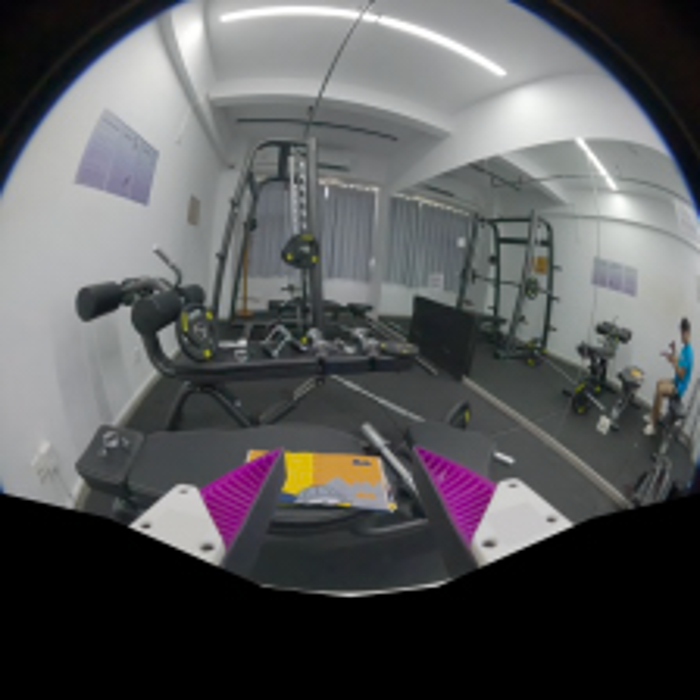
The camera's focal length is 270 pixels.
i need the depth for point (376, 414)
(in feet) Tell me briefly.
Depth: 6.5 feet.
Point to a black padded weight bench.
(267, 389)
